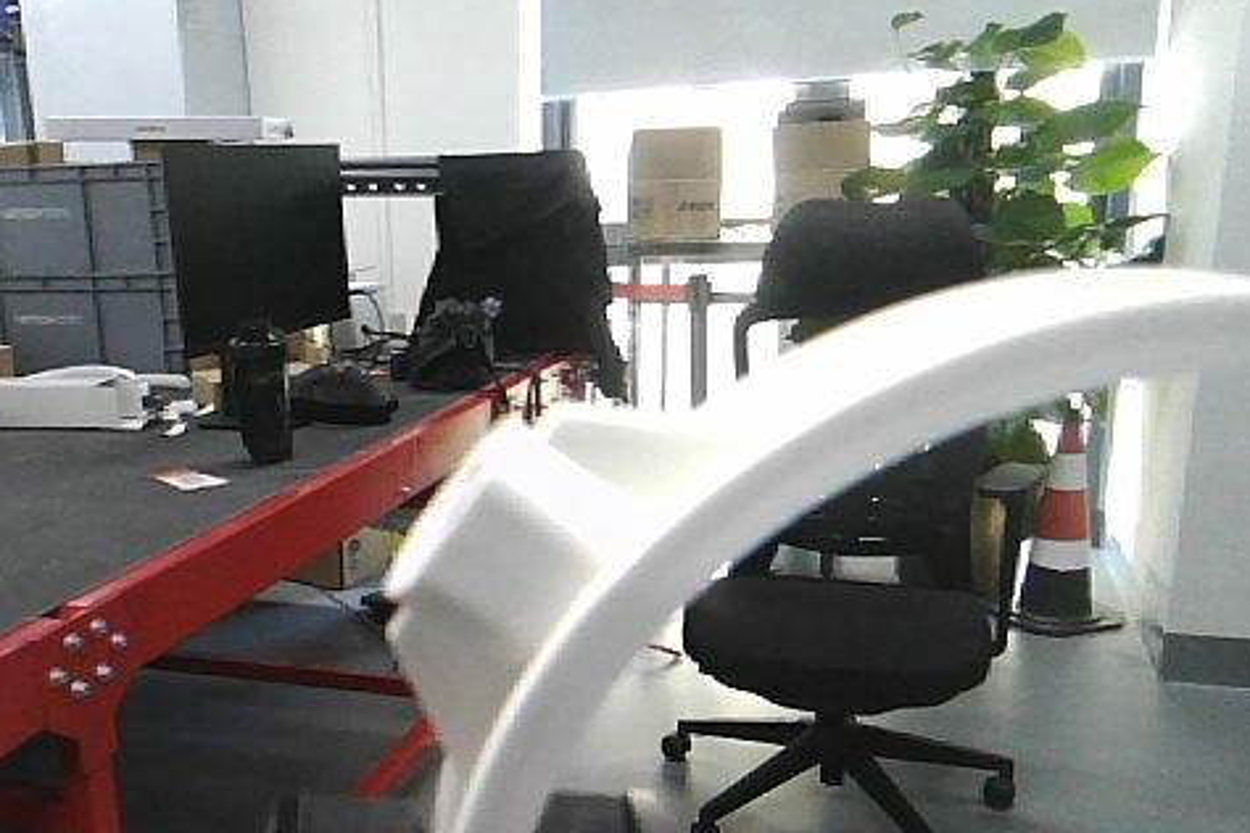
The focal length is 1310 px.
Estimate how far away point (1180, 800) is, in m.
2.39
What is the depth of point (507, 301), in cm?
285.2
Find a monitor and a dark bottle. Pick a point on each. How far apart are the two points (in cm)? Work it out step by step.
Monitor: at (257, 209), depth: about 212.9 cm
Dark bottle: at (257, 357), depth: about 186.2 cm
Gap in the image plane: about 27.8 cm
Depth gap = 212.9 - 186.2 = 26.7 cm
Straight-line distance = sqrt(gap in the image plane^2 + depth gap^2) = sqrt(27.8^2 + 26.7^2) = 38.5 cm
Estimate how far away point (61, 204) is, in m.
2.63
